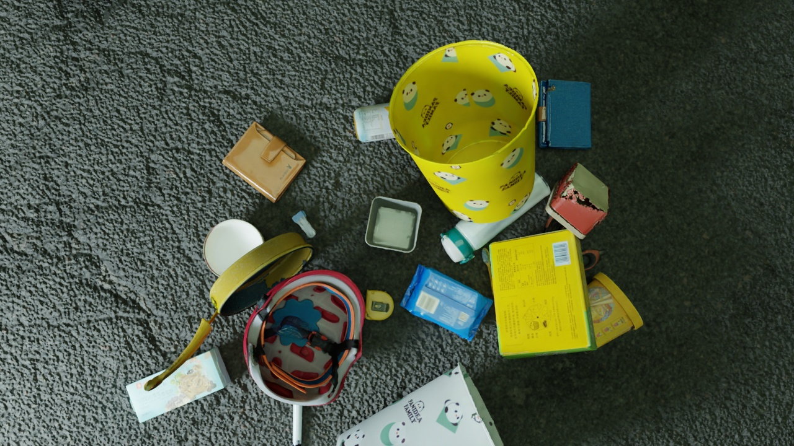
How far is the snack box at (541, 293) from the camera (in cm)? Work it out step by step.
Opposite edges: (530, 235), (548, 354)
Real span parallel to the image plane ≈ 21.4 cm
Span in pixels = √((548 - 530)² + (354 - 235)²) = 120 px
Focal length ≈ 570 px
Depth = focal length · real span / span in pixels = 570 · 21.4 / 120 = 101.7 cm
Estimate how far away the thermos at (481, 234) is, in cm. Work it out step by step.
Opposite edges: (447, 253), (546, 183)
Real span parallel to the image plane ≈ 23.0 cm
Span in pixels = √((546 - 447)² + (253 - 183)²) = 121 px
Depth = focal length · real span / span in pixels = 570 · 23.0 / 121 = 108.3 cm
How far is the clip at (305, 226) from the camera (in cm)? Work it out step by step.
Opposite edges: (296, 213), (314, 236)
Real span parallel to the image plane ≈ 5.7 cm
Span in pixels = √((314 - 296)² + (236 - 213)²) = 29 px
Depth = focal length · real span / span in pixels = 570 · 5.7 / 29 = 112.0 cm
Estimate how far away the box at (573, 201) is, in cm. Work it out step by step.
Opposite edges: (592, 173), (547, 227)
Real span parallel to the image plane ≈ 12.6 cm
Span in pixels = √((592 - 547)² + (227 - 173)²) = 70 px
Depth = focal length · real span / span in pixels = 570 · 12.6 / 70 = 102.6 cm
